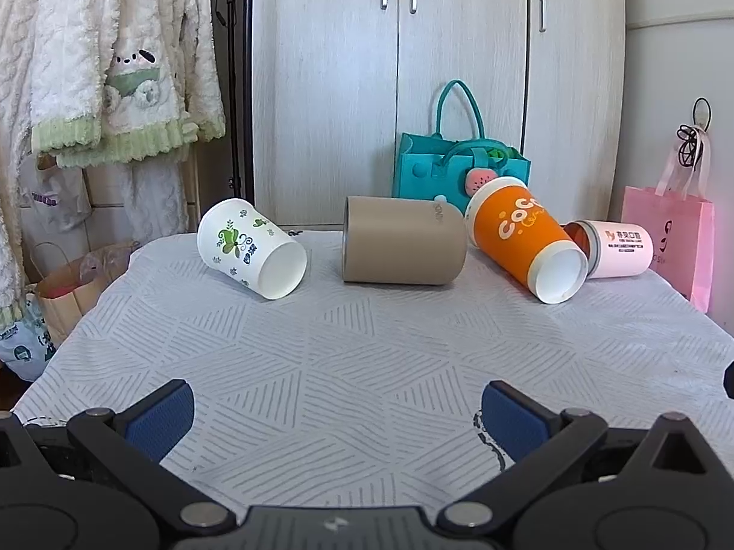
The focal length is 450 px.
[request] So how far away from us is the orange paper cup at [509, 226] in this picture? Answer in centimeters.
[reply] 40.6 centimeters, roughly.
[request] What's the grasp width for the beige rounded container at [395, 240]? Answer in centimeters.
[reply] It measures about 7.3 centimeters.
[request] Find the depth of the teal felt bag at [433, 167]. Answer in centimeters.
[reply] Approximately 89.2 centimeters.
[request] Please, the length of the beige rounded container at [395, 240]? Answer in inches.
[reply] My estimate is 4.2 inches.
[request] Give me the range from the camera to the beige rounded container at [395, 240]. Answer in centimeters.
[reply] Close to 36.7 centimeters.
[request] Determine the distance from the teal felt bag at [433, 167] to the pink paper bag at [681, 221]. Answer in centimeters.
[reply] I get 59.8 centimeters.
